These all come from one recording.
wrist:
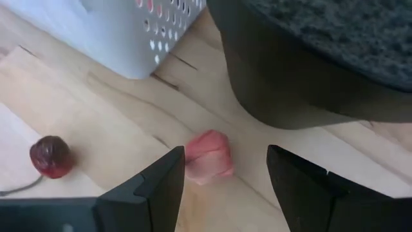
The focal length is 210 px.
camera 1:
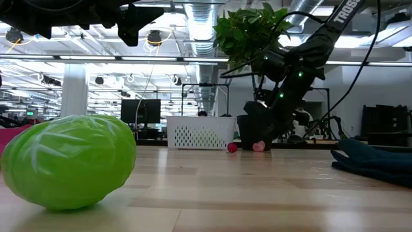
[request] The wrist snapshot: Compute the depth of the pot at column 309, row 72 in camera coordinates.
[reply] ~5.4 cm
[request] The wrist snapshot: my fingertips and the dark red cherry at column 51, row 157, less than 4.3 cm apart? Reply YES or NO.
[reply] NO
